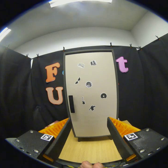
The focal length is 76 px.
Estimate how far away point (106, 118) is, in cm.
52.5
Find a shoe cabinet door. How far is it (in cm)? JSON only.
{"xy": [91, 93], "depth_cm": 51.8}
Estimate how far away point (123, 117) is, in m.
1.037
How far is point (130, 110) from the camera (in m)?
1.028
